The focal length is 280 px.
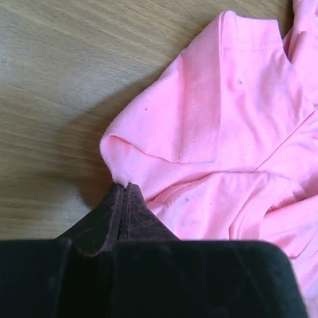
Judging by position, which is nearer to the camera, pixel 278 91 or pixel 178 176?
pixel 178 176

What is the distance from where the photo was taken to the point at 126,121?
0.530 ft

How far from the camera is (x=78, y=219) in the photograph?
0.566 ft

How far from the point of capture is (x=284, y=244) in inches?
9.47

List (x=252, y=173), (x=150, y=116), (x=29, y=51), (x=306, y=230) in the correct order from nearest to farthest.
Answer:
(x=29, y=51) < (x=150, y=116) < (x=252, y=173) < (x=306, y=230)

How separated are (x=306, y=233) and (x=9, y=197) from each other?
0.775ft

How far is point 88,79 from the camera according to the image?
0.526ft

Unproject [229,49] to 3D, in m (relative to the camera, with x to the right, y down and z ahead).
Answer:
(0.048, -0.075, 0.196)

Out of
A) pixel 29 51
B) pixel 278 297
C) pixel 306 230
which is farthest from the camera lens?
pixel 306 230

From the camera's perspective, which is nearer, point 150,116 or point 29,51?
point 29,51

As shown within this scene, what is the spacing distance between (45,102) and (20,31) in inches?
1.46

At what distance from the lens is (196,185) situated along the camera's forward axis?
189mm

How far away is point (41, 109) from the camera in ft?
0.490

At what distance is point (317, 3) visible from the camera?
0.230m

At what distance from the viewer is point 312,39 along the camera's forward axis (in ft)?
0.729

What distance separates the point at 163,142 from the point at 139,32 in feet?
0.226

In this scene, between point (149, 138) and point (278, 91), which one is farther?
point (278, 91)

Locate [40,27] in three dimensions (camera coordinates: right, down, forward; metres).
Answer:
(-0.061, -0.068, 0.142)

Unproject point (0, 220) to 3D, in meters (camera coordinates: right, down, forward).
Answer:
(-0.087, 0.034, 0.148)

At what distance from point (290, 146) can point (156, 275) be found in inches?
8.99

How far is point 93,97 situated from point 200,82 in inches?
2.68

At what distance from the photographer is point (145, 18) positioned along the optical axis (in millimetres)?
171
